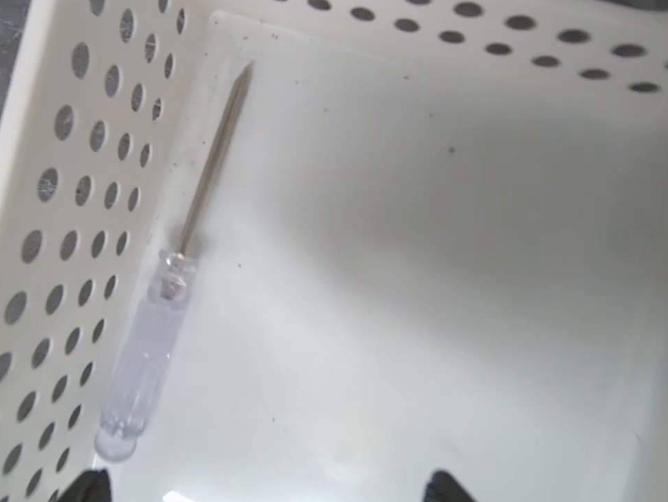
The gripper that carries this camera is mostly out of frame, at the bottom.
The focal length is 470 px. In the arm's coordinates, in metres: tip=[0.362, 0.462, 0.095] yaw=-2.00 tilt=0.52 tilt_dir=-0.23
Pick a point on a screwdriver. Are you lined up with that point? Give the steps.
Screwdriver: at (156, 327)
Where the gripper would land: (309, 380)
Offset right in the picture ≈ -0.058 m
Offset up in the picture ≈ 0.017 m
Picture right, in the arm's axes = (cos(yaw), sin(yaw)) = (cos(-2.00), sin(-2.00)) = (-0.416, -0.909)
Picture up, in the arm's axes = (-sin(yaw), cos(yaw)) = (0.909, -0.416)
Move = offset right × picture right + offset up × picture up = -0.058 × (-0.416, -0.909) + 0.017 × (0.909, -0.416) = (0.040, 0.046) m
New position = tip + move = (0.362, 0.462) + (0.040, 0.046) = (0.402, 0.508) m
Length of the move = √(0.040² + 0.046²) = 0.061 m
Lined up (within 0.02 m)? 0.061 ≥ 0.02, so no
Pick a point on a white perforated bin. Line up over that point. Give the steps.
White perforated bin: at (421, 240)
Where the gripper would land: (309, 380)
Offset right in the picture ≈ 0.040 m
Offset up in the picture ≈ 0.049 m
Picture right, in the arm's axes = (cos(yaw), sin(yaw)) = (cos(-2.00), sin(-2.00)) = (-0.416, -0.909)
Picture up, in the arm's axes = (-sin(yaw), cos(yaw)) = (0.909, -0.416)
Move = offset right × picture right + offset up × picture up = 0.040 × (-0.416, -0.909) + 0.049 × (0.909, -0.416) = (0.028, -0.057) m
New position = tip + move = (0.362, 0.462) + (0.028, -0.057) = (0.390, 0.405) m
Length of the move = √(0.028² + (-0.057)²) = 0.064 m
Lined up before moving (within 0.02 m)? 0.064 ≥ 0.02, so no
